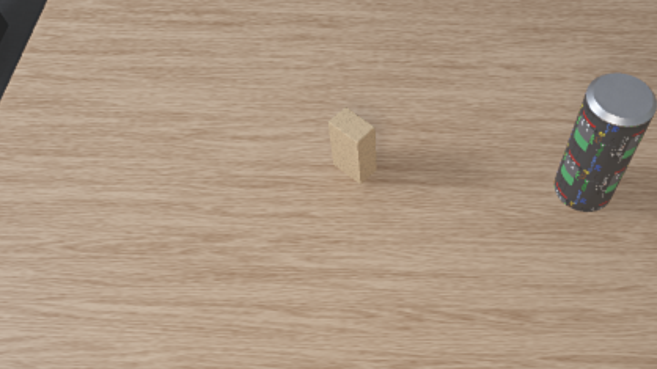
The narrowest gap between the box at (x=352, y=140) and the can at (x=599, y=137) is 0.165 m.
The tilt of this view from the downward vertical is 33°.
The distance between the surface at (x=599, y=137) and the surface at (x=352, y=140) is 0.201 m.
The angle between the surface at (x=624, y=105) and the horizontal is 0°.
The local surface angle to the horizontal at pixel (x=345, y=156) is 90°.
